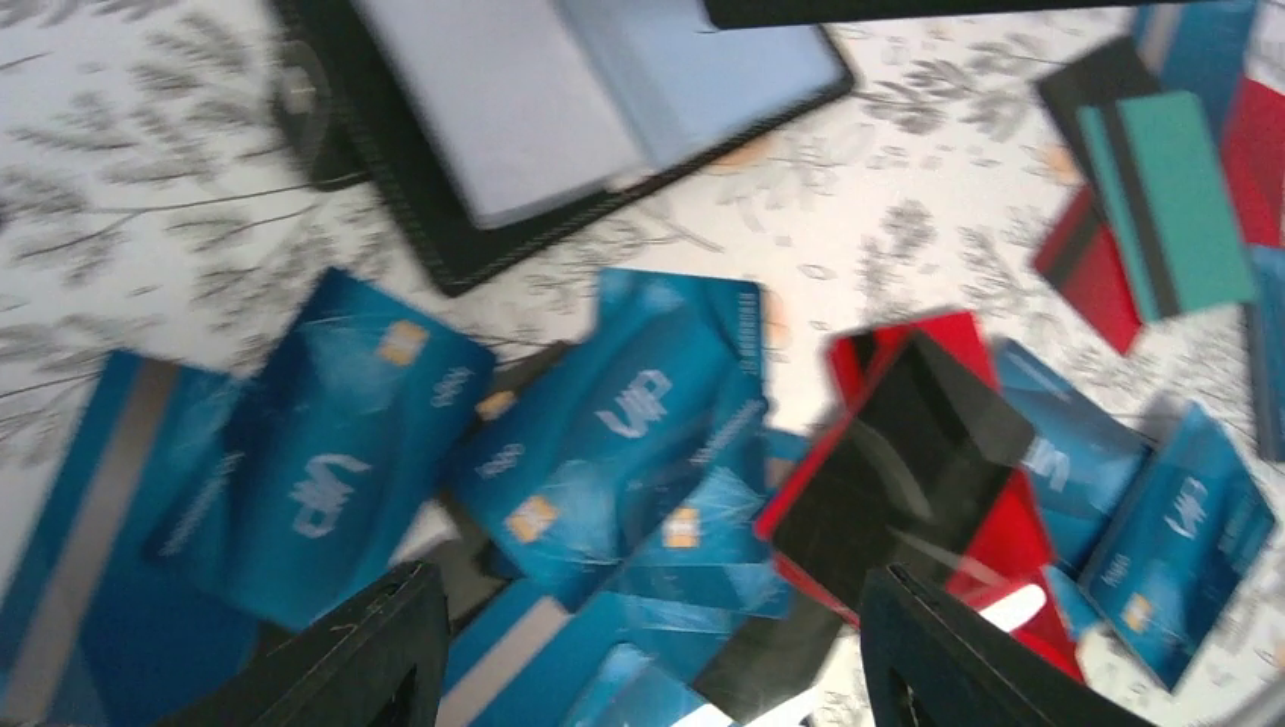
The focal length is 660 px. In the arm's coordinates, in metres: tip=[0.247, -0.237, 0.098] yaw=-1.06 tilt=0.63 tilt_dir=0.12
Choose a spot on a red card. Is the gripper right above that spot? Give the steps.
Red card: at (1255, 121)
Where the gripper would land: (575, 533)
Error right in the picture ≈ 0.280 m
Error up in the picture ≈ 0.152 m
Picture right, in the arm's axes = (cos(yaw), sin(yaw)) = (cos(-1.06), sin(-1.06)) = (0.489, -0.872)
Picture up, in the arm's axes = (-sin(yaw), cos(yaw)) = (0.872, 0.489)
Move = error right × picture right + error up × picture up = 0.280 × (0.489, -0.872) + 0.152 × (0.872, 0.489) = (0.269, -0.170) m
Target = tip + move = (0.247, -0.237) + (0.269, -0.170) = (0.516, -0.407) m
Length of the move = √(0.269² + (-0.170)²) = 0.318 m
Lined up (within 0.02 m)? 0.318 ≥ 0.02, so no
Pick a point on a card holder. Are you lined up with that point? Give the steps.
Card holder: at (465, 253)
Where the gripper would land: (575, 533)
Error right in the picture ≈ -0.030 m
Error up in the picture ≈ 0.077 m
Picture right, in the arm's axes = (cos(yaw), sin(yaw)) = (cos(-1.06), sin(-1.06)) = (0.489, -0.872)
Picture up, in the arm's axes = (-sin(yaw), cos(yaw)) = (0.872, 0.489)
Move = error right × picture right + error up × picture up = -0.030 × (0.489, -0.872) + 0.077 × (0.872, 0.489) = (0.052, 0.064) m
Target = tip + move = (0.247, -0.237) + (0.052, 0.064) = (0.299, -0.173) m
Length of the move = √(0.052² + 0.064²) = 0.082 m
Lined up (within 0.02 m)? 0.082 ≥ 0.02, so no
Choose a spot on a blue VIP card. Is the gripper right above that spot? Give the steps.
Blue VIP card: at (1193, 523)
Where the gripper would land: (575, 533)
Error right in the picture ≈ 0.218 m
Error up in the picture ≈ -0.006 m
Picture right, in the arm's axes = (cos(yaw), sin(yaw)) = (cos(-1.06), sin(-1.06)) = (0.489, -0.872)
Picture up, in the arm's axes = (-sin(yaw), cos(yaw)) = (0.872, 0.489)
Move = error right × picture right + error up × picture up = 0.218 × (0.489, -0.872) + (-0.006) × (0.872, 0.489) = (0.101, -0.193) m
Target = tip + move = (0.247, -0.237) + (0.101, -0.193) = (0.348, -0.430) m
Length of the move = √(0.101² + (-0.193)²) = 0.218 m
Lined up (within 0.02 m)? 0.218 ≥ 0.02, so no
